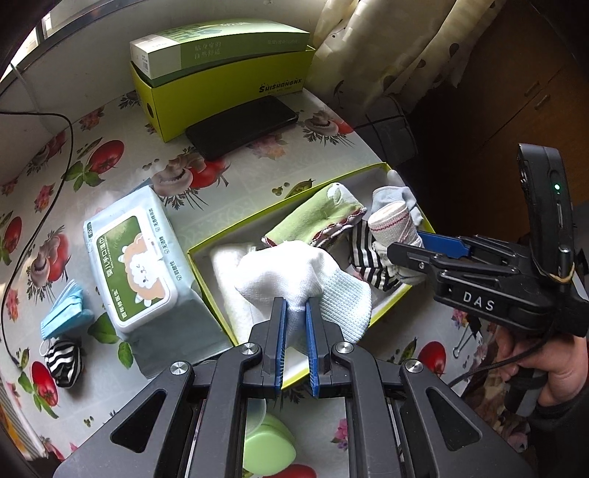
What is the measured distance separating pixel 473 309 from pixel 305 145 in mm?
294

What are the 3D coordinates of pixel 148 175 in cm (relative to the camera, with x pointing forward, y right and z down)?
(24.0, -18.8, -9.3)

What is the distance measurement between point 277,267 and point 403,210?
121mm

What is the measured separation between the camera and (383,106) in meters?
0.583

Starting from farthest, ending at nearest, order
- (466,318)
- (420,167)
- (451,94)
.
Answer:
(420,167) > (451,94) > (466,318)

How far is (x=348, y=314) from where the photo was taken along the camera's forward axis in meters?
0.125

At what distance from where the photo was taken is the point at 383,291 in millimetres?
243

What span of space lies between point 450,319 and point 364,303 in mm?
258

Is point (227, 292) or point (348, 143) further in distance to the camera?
point (348, 143)

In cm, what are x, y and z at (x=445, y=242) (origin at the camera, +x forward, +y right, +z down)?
(17.9, 14.4, -0.4)

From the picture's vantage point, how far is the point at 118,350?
171 millimetres

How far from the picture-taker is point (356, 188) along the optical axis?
290mm

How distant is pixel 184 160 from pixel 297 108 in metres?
0.210

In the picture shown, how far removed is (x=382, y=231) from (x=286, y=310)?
0.372 feet

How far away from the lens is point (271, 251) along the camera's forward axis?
133mm

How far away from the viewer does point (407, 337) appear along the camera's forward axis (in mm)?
250

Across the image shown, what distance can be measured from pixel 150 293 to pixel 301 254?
0.383 feet

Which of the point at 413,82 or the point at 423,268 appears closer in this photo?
the point at 423,268

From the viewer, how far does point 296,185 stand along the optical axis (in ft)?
0.924

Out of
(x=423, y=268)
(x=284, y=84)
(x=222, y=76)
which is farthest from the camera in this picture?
(x=284, y=84)

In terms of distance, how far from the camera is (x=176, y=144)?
0.264 metres

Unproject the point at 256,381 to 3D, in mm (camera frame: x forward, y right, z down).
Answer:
(68, -13, 46)
